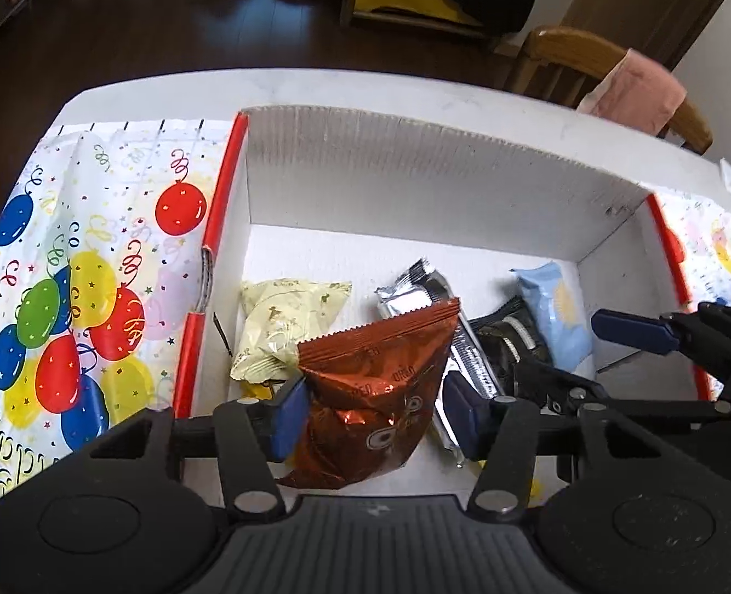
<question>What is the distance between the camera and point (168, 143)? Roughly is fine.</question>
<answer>about 30 centimeters</answer>
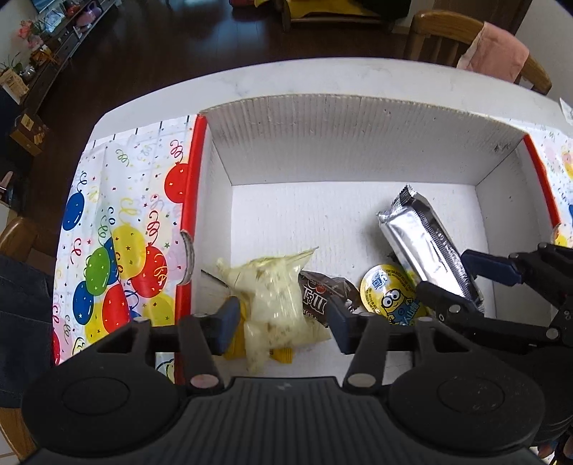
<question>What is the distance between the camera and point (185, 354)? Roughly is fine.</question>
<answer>about 7 centimeters</answer>
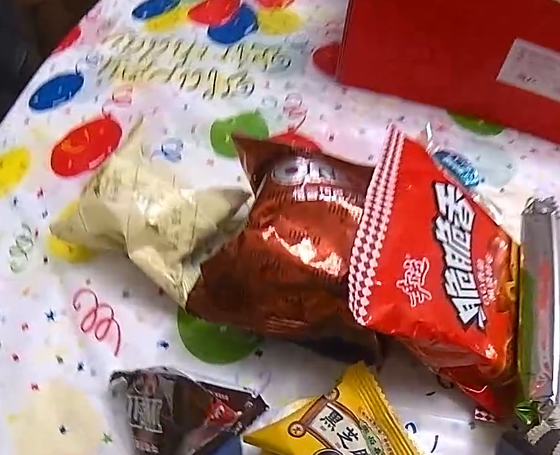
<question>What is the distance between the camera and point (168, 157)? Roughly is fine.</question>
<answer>about 29 centimeters</answer>
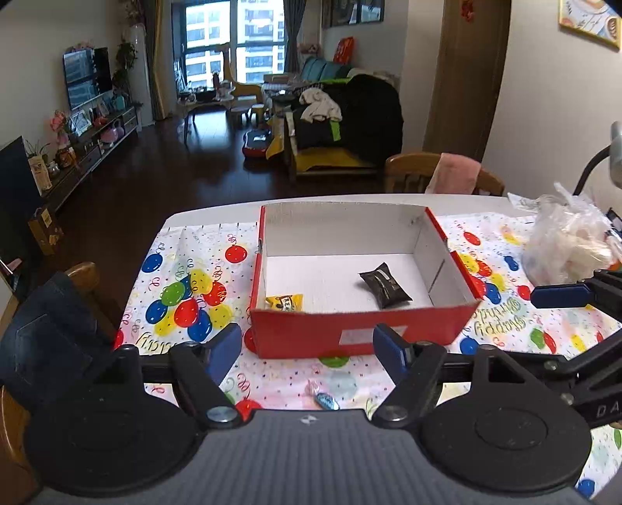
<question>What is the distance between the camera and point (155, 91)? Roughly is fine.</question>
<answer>about 357 centimeters</answer>
